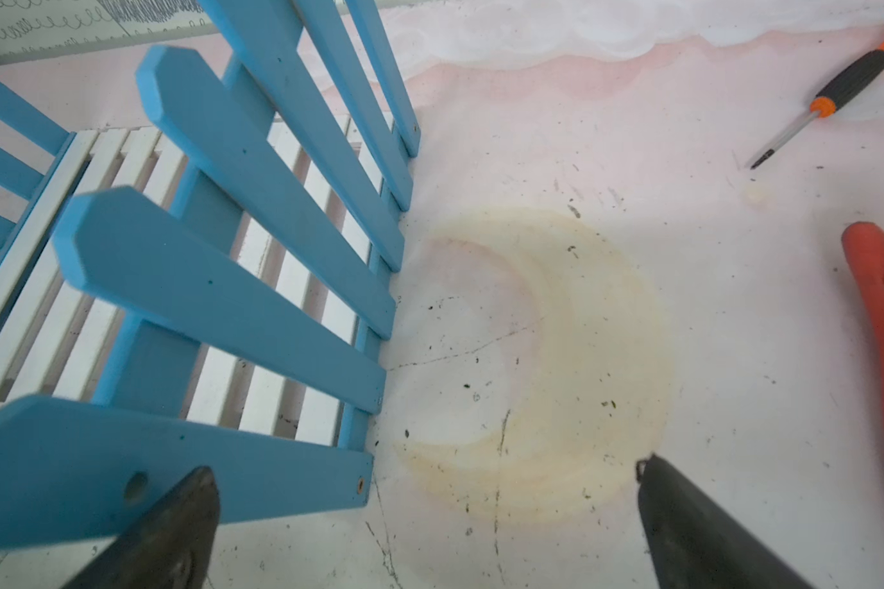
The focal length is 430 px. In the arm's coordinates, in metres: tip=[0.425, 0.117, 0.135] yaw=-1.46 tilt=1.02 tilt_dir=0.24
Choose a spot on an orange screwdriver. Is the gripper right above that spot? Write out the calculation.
Orange screwdriver: pixel (879, 58)
Spot straight below the gripper: (477, 506)
Gap right in the picture ~ 0.226 m
Gap up in the picture ~ 0.192 m
Picture right, in the arm's axes = (cos(yaw), sin(yaw)) = (cos(-1.46), sin(-1.46)) = (0.111, -0.994)
Picture up, in the arm's axes = (-sin(yaw), cos(yaw)) = (0.994, 0.111)
Move = gap right * picture right + gap up * picture up = 0.226 * (0.111, -0.994) + 0.192 * (0.994, 0.111) = (0.216, -0.203) m
Target = tip + move = (0.425, 0.117) + (0.216, -0.203) = (0.641, -0.086) m
Distance to move = sqrt(0.216**2 + (-0.203)**2) = 0.296 m
Lined up (within 0.02 m)? 0.296 >= 0.02, so no
